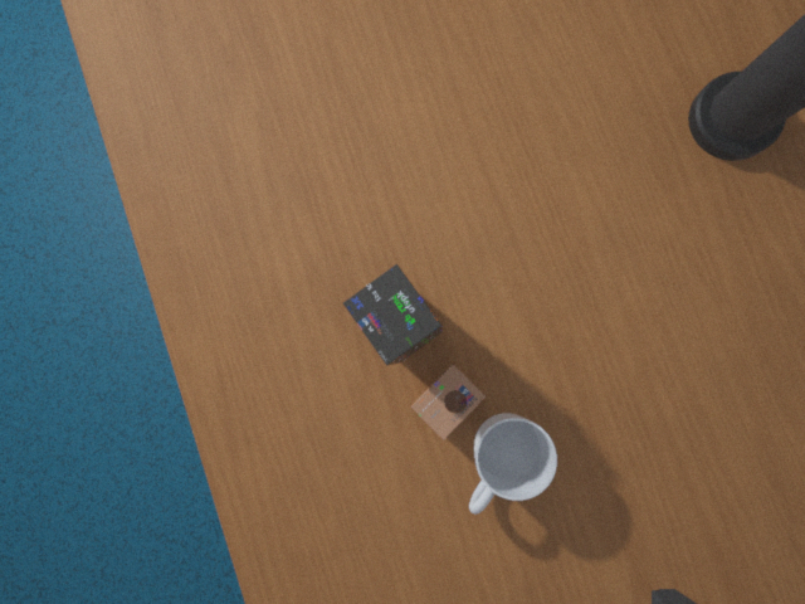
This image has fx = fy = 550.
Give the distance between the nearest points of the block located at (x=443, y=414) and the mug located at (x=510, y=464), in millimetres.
18

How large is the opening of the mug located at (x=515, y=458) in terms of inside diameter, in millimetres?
69

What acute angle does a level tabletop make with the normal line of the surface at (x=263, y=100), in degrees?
90

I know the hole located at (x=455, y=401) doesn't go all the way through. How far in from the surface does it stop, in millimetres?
22

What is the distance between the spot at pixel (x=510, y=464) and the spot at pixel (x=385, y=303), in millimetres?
236

